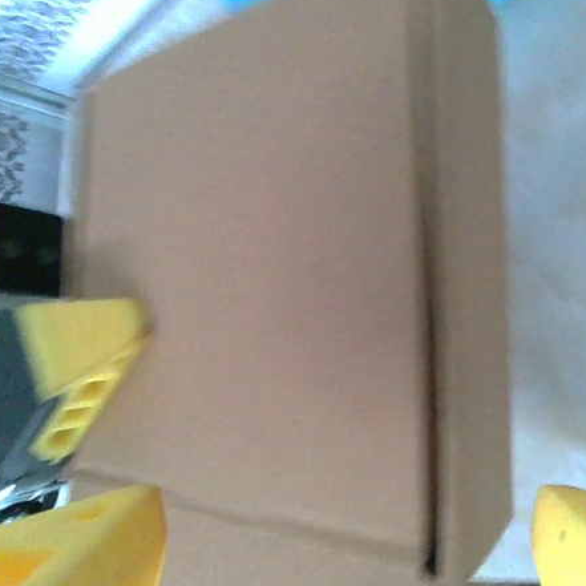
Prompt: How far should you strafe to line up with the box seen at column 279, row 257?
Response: Around 19 mm to the left.

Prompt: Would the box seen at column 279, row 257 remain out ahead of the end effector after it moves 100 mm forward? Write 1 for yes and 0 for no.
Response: 0

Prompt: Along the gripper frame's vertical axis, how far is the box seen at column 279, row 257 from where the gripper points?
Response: It's 23 mm up.

